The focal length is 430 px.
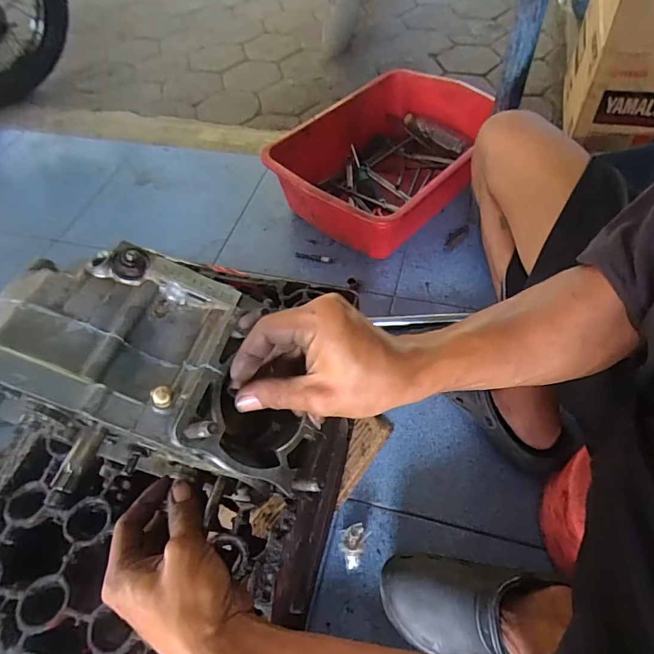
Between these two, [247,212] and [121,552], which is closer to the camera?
[121,552]

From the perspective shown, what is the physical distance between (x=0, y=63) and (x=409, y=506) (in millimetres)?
1694

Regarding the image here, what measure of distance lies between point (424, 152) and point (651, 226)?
867 millimetres

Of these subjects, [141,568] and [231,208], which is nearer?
[141,568]

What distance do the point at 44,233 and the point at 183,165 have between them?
1.209ft

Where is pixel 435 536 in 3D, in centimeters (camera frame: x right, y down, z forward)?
(15.7, 30.1, 60.7)

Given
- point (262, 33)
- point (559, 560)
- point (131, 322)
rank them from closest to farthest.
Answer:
1. point (131, 322)
2. point (559, 560)
3. point (262, 33)

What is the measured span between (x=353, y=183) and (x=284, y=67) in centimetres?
77.5

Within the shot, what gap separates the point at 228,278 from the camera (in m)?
0.562

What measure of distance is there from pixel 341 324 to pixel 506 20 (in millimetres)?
1894

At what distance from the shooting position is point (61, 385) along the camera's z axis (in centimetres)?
28.2

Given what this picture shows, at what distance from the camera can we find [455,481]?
653mm

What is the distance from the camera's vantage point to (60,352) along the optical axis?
11.72 inches

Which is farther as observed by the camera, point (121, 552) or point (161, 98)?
point (161, 98)

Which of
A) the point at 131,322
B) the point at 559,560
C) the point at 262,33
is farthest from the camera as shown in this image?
the point at 262,33

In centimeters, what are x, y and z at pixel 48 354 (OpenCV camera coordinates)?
(-18.4, 1.9, 29.5)

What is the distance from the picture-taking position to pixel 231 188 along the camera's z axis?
110.3 centimetres

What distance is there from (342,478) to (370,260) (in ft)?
1.501

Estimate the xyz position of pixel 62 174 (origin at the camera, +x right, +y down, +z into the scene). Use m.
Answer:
(-0.680, -0.393, 1.162)

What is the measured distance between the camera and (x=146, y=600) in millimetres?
266

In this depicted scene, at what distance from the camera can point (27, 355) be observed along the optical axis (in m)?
0.285

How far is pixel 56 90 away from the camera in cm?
144.1

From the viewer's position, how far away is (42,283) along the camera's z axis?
1.038ft
